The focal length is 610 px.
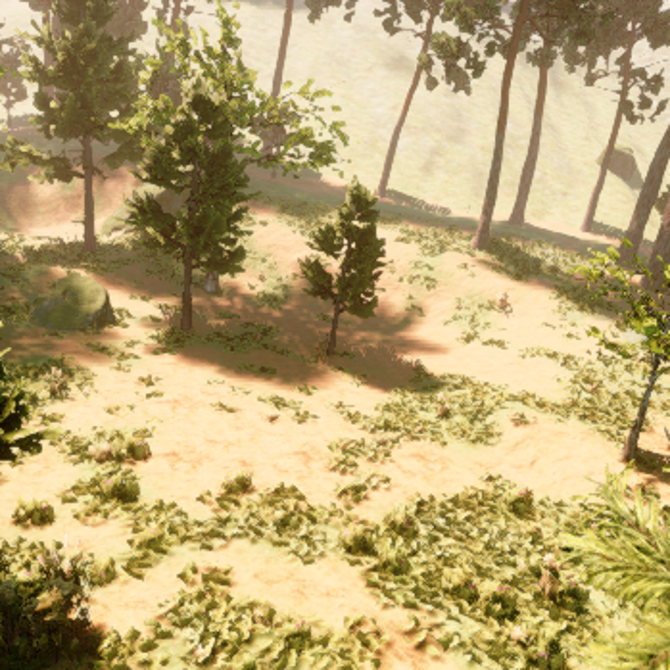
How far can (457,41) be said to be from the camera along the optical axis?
3115cm

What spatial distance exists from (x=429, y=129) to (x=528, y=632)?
59.1 meters

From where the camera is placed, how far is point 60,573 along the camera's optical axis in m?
9.51

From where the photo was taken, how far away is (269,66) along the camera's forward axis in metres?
75.0

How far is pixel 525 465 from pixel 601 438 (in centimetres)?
236

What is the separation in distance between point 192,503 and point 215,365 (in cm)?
814

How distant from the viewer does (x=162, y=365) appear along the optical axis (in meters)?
19.2

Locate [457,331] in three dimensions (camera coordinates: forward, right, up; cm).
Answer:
(2627, 527, 13)

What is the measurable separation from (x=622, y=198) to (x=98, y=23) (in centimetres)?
4814

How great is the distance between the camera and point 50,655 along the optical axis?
8175 millimetres

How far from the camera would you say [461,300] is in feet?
92.5

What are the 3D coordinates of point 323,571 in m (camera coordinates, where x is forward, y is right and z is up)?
(10.54, -0.19, -4.09)

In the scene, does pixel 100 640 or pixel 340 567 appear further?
pixel 340 567

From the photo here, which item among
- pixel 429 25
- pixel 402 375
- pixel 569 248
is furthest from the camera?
pixel 429 25

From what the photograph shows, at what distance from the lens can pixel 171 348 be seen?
20.9m

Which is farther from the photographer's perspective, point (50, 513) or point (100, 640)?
point (50, 513)

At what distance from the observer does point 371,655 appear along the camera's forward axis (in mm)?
8803

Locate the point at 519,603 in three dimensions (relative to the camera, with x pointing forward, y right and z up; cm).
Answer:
(1048, 318, -464)

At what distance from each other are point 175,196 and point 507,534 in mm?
28696

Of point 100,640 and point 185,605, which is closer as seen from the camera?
point 100,640

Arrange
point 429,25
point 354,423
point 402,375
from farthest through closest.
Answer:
point 429,25
point 402,375
point 354,423

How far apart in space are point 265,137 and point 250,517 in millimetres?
37131

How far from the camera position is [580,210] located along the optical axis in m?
54.5
